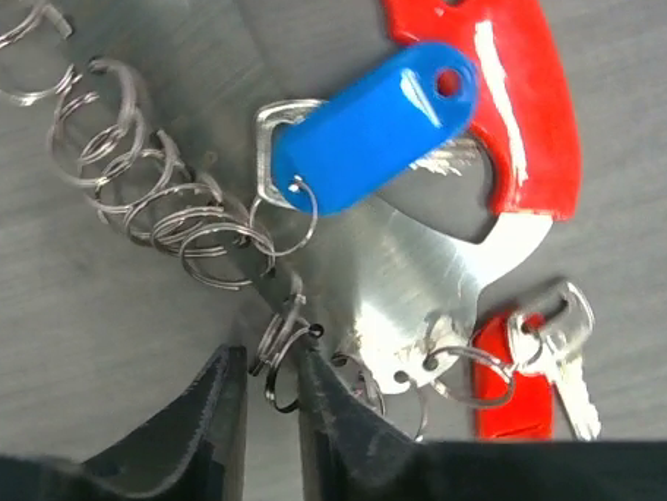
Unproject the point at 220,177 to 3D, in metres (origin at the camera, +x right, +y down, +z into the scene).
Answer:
(-0.027, -0.017, 0.138)

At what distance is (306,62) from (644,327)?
0.114 metres

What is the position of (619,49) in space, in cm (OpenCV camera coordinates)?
(6.5, -4.6, 14.0)

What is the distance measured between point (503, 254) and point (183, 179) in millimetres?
82

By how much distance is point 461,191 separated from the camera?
14.5 cm

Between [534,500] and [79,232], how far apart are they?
0.130m

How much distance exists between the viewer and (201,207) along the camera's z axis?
14.0cm

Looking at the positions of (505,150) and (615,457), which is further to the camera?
(505,150)

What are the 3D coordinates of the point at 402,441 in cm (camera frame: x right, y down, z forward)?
(1.1, 2.9, 8.7)

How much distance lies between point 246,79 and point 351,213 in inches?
1.57

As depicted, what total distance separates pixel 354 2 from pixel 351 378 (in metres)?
0.091

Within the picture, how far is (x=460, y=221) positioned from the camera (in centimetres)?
14.7

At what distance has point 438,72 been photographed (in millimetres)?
132

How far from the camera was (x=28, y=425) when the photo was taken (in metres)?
0.150

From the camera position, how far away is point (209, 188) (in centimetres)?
13.9

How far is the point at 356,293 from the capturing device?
0.148 meters

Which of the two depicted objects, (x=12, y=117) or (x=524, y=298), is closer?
(x=12, y=117)

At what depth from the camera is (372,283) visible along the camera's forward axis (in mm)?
148

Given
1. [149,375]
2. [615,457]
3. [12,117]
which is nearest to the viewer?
[615,457]

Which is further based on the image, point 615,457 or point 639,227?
point 639,227

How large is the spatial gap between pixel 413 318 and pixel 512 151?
0.155 ft

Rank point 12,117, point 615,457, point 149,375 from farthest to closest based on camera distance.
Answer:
point 149,375 > point 12,117 > point 615,457

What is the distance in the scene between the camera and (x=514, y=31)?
0.134 m
